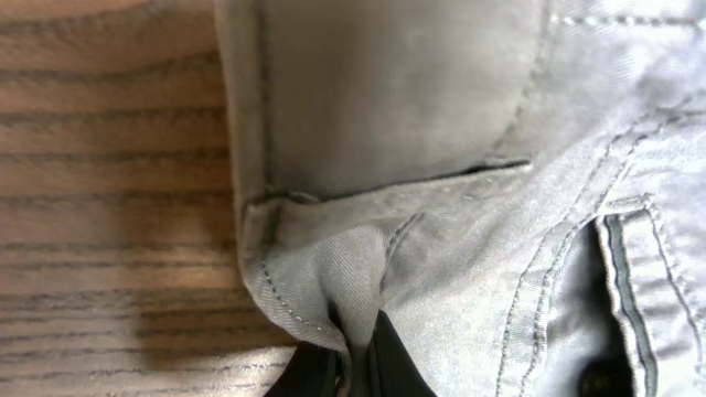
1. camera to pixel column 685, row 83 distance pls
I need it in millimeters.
120 mm
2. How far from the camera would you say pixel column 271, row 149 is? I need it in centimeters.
8.4 cm
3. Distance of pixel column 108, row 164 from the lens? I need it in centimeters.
7.4 cm
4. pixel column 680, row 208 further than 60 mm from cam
yes
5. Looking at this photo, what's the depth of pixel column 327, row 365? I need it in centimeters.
6.3 cm
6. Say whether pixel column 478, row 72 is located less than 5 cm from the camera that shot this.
no
